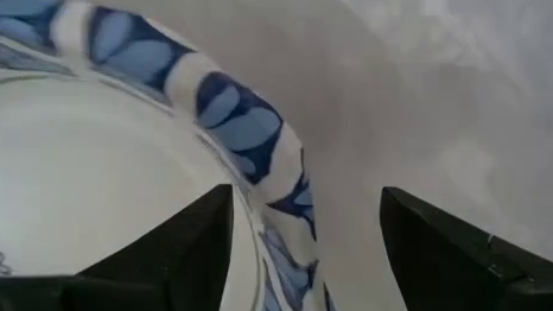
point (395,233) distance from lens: 9.6cm
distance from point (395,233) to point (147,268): 6.0cm
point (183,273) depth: 6.7cm
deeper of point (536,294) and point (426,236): point (426,236)
